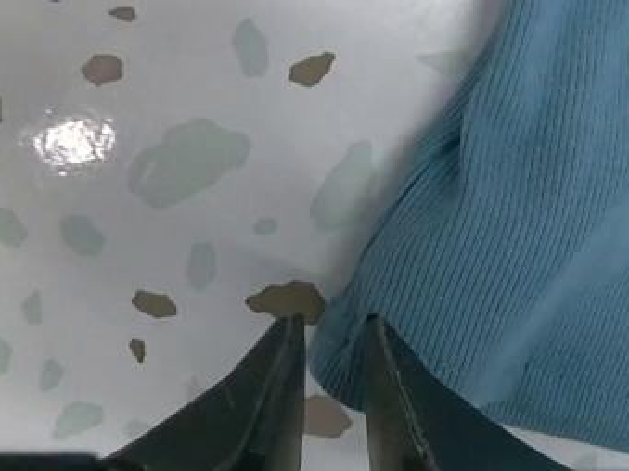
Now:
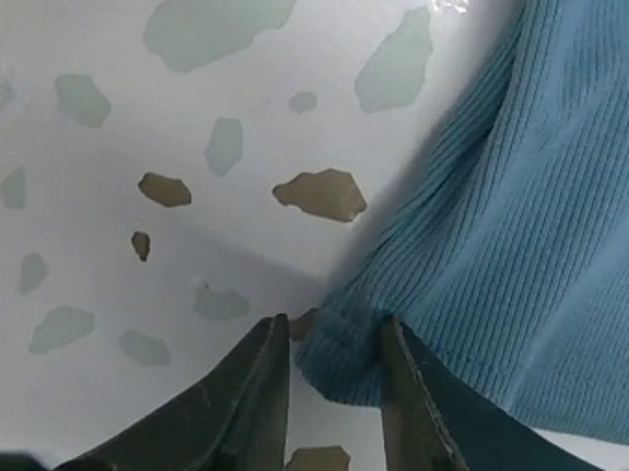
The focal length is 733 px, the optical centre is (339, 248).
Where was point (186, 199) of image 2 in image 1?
[172, 311]
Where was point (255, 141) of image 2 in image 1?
[227, 261]
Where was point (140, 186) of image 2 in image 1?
[133, 302]
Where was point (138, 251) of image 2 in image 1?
[135, 354]
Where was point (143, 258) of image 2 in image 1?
[140, 360]
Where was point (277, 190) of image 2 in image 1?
[249, 300]
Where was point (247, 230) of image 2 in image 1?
[227, 335]
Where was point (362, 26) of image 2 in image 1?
[311, 160]
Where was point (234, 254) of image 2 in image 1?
[217, 355]
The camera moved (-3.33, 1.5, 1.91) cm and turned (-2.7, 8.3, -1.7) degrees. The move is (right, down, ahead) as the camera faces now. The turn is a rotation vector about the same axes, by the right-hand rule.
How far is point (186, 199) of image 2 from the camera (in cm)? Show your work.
Match in image 1: (172, 311)
Lens distortion: small
Corrected for the turn = (172, 311) rotated by (2.7, -8.3, 1.7) degrees = (55, 272)
Disparity in x = 55 - 186 = -131 px
Pixels from centre = 55 - 339 = -284 px
Depth = (focal length × move right - pixels from centre × move ahead) / disparity = (733 × (-3.33) - (-284) × 1.91) / (-131) = (-2440.89 - (-542.44)) / (-131) = -1898.45 / (-131) = 14.5 cm
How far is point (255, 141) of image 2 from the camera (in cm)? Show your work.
Match in image 1: (227, 261)
Lens distortion: small
Corrected for the turn = (227, 261) rotated by (2.7, -8.3, 1.7) degrees = (115, 221)
Disparity in x = 115 - 255 = -140 px
Pixels from centre = 115 - 339 = -224 px
Depth = (focal length × move right - pixels from centre × move ahead) / disparity = (733 × (-3.33) - (-224) × 1.91) / (-140) = (-2440.89 - (-427.84)) / (-140) = -2013.05 / (-140) = 14.4 cm
